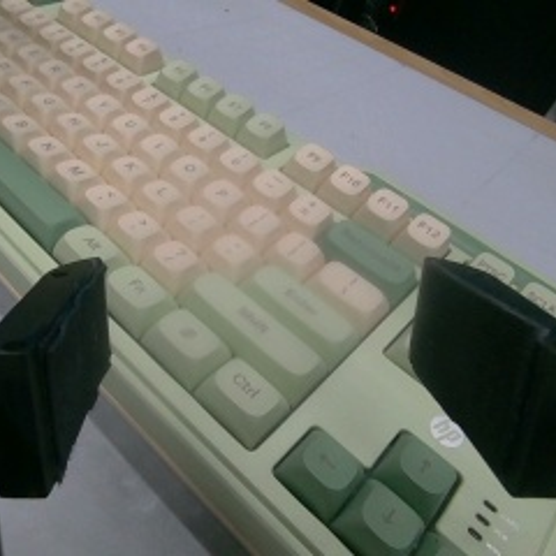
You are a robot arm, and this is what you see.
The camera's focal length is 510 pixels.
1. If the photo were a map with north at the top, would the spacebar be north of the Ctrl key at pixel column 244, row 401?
Yes.
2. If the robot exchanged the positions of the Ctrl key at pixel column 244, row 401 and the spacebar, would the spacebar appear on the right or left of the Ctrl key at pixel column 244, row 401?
Right.
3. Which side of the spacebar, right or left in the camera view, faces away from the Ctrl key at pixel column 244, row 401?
Left.
